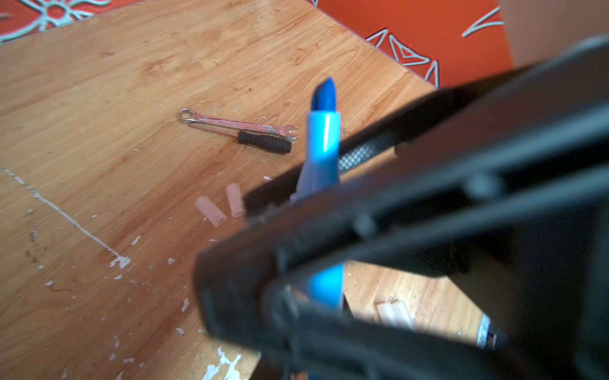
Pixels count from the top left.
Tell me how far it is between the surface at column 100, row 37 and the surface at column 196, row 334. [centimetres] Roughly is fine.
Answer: 44 centimetres
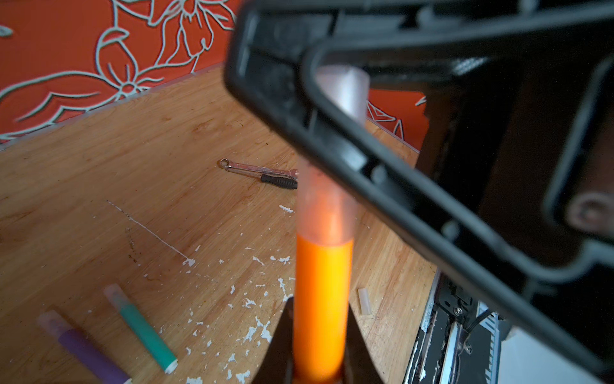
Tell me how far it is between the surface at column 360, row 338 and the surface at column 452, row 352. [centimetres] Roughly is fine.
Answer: 40 centimetres
